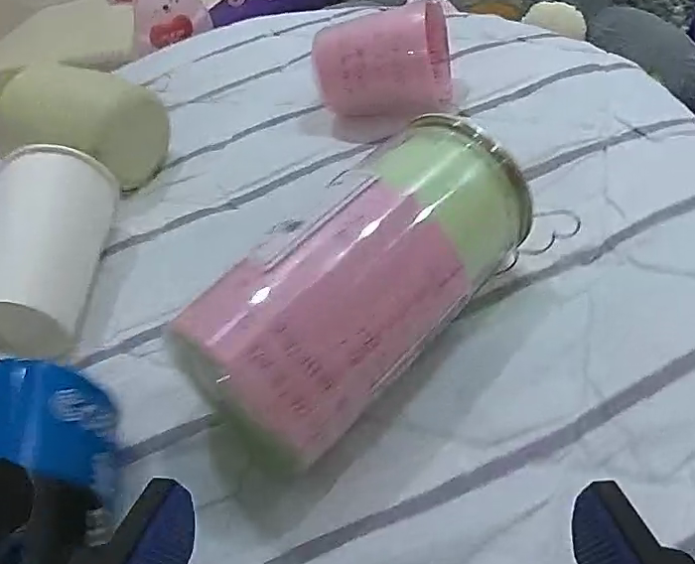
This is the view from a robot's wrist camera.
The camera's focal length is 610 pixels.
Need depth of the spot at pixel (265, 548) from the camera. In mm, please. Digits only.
189
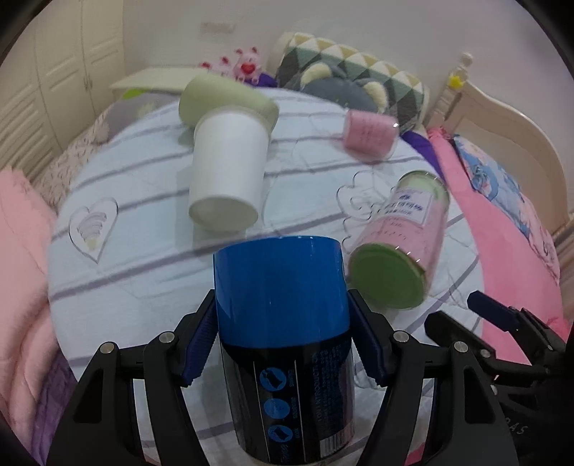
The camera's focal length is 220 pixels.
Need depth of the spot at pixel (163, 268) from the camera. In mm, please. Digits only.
148
